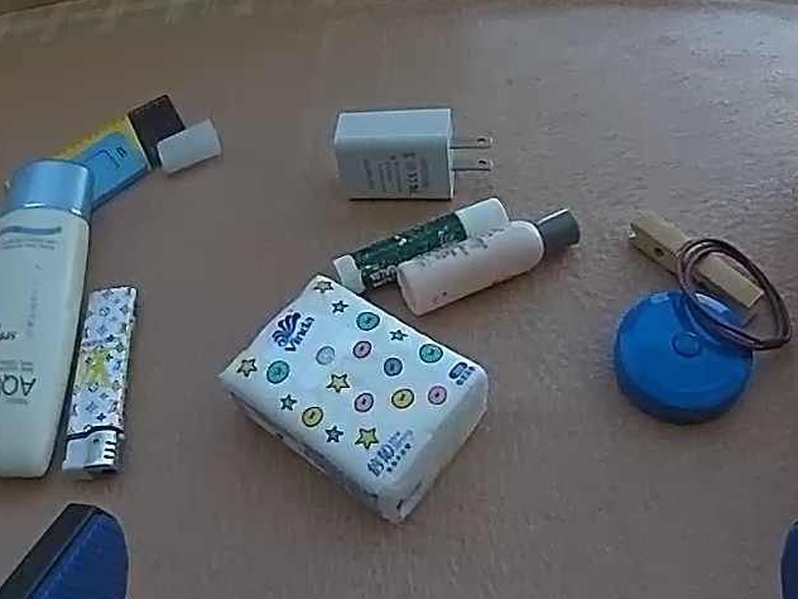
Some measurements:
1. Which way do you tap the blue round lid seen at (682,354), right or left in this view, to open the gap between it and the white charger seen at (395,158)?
right
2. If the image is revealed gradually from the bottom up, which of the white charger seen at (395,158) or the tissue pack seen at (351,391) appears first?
the tissue pack
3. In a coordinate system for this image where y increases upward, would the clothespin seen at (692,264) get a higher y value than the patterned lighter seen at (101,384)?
yes
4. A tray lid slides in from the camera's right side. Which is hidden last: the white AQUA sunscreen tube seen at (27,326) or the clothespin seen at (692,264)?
the white AQUA sunscreen tube
